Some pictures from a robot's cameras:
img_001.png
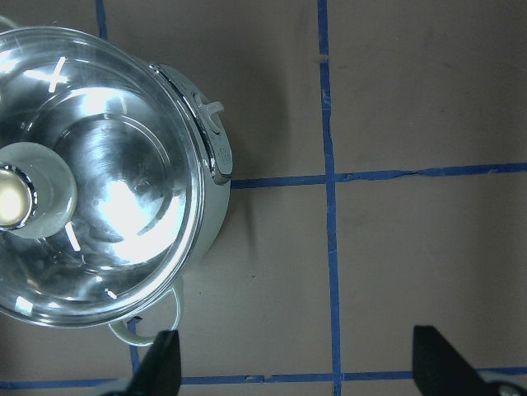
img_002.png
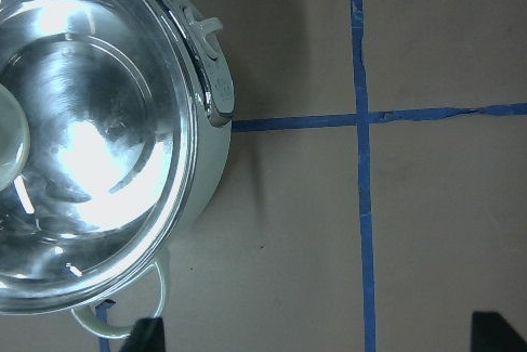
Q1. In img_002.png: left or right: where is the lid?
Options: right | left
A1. left

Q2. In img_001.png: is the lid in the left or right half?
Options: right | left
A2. left

